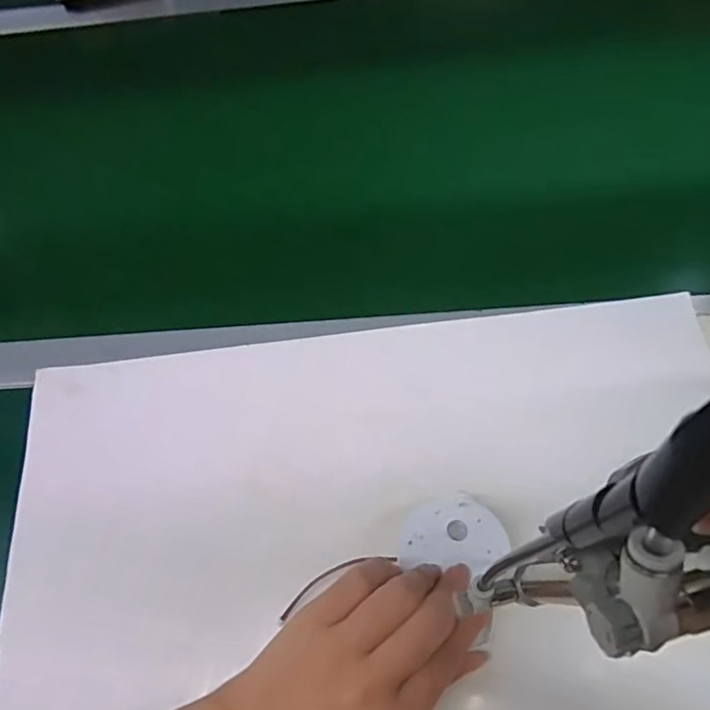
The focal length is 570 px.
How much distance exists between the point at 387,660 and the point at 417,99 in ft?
2.23

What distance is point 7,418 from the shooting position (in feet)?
1.32

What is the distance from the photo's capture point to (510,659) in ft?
1.10

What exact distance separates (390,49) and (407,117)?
84mm

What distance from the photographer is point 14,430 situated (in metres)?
0.40

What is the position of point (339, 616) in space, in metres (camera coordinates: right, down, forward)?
(-0.008, 0.129, 0.274)

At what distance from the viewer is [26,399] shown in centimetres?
40.9

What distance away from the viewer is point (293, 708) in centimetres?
26.6

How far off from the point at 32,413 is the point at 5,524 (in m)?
0.08

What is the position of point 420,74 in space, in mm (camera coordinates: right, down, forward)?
(80, -346, 732)

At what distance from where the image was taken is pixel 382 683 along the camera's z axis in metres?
0.26

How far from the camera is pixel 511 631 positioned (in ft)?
1.12

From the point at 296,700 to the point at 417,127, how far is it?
0.70 m

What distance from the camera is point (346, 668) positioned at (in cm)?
26.2

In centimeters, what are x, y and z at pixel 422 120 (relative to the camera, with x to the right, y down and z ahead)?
(8.7, -30.5, 76.9)

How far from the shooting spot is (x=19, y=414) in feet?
1.32
